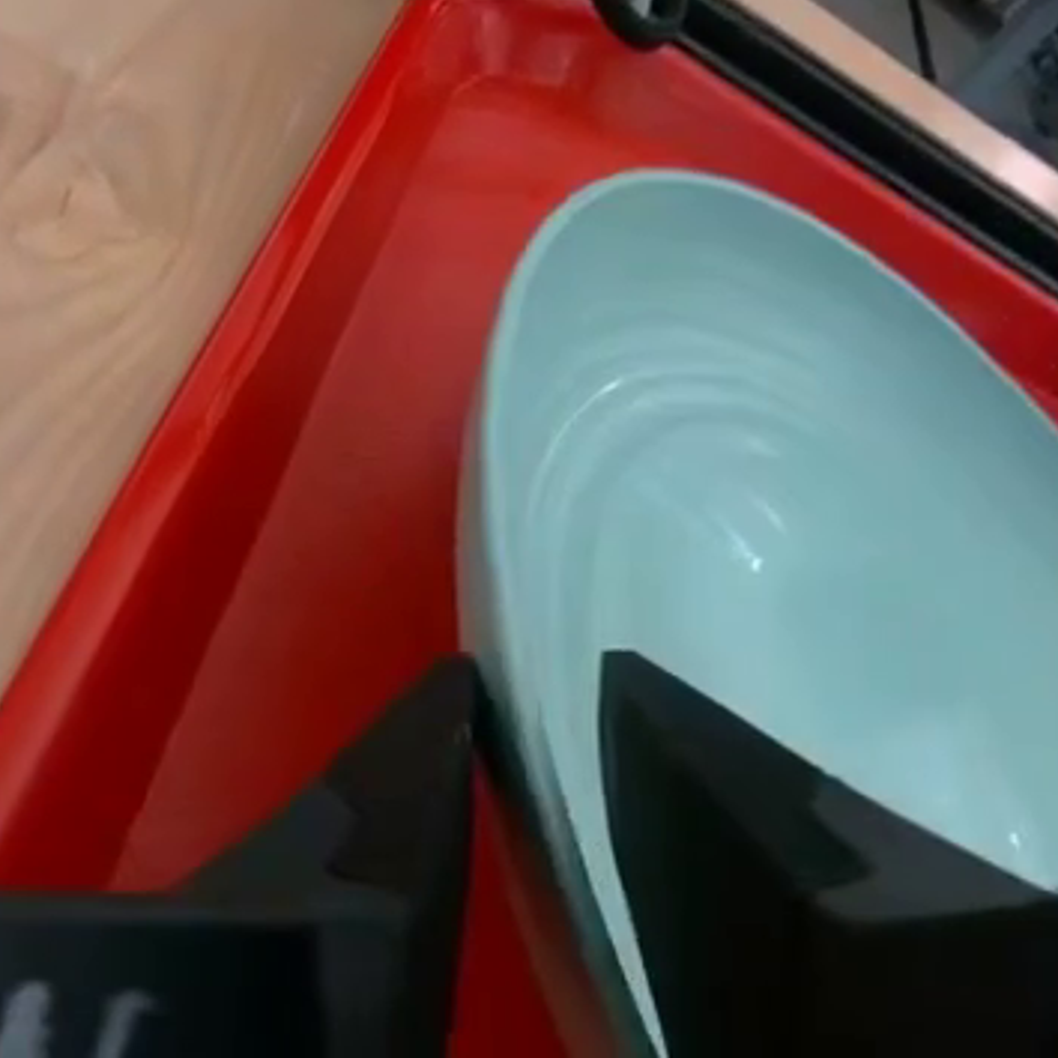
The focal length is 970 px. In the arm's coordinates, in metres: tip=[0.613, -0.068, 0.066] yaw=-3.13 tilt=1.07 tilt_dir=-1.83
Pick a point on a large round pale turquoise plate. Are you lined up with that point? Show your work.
Large round pale turquoise plate: at (883, 700)
Going straight down, the gripper lands at: (354, 835)
Offset right in the image: about 0.095 m
Offset up in the image: about 0.032 m
Image right, in the arm's axes = (cos(yaw), sin(yaw)) = (cos(-3.13), sin(-3.13)) = (-1.000, -0.012)
Image up, in the arm's axes = (-sin(yaw), cos(yaw)) = (0.012, -1.000)
Move = offset right * image right + offset up * image up = 0.095 * (-1.000, -0.012) + 0.032 * (0.012, -1.000) = (-0.095, -0.033) m
Goal = tip + move = (0.613, -0.068) + (-0.095, -0.033) = (0.518, -0.101) m
Length of the move = sqrt((-0.095)^2 + (-0.033)^2) = 0.101 m
Lined up (within 0.02 m)? 0.101 >= 0.02, so no
